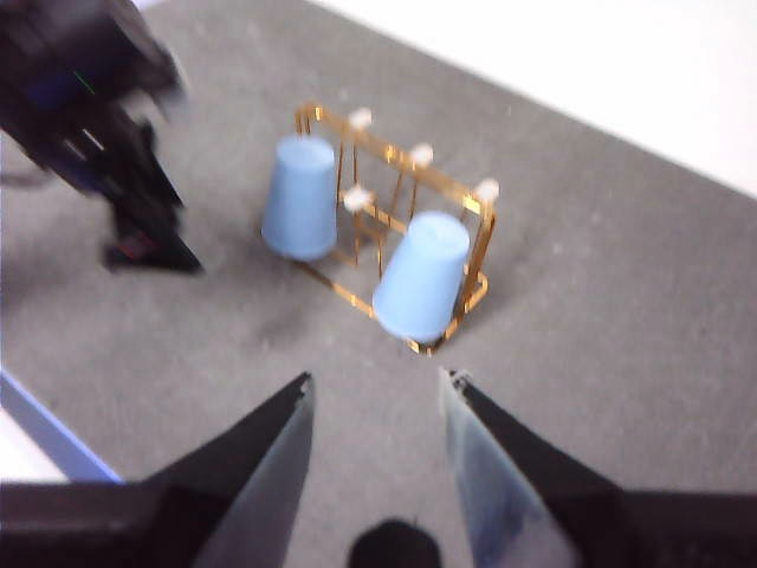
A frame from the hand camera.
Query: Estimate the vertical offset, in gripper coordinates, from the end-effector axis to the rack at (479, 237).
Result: Down 0.071 metres.
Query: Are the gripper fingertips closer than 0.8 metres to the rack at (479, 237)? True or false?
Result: True.
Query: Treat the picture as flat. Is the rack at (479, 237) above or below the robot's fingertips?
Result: Above.
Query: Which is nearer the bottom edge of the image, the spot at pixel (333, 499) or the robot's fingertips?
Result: The spot at pixel (333, 499).
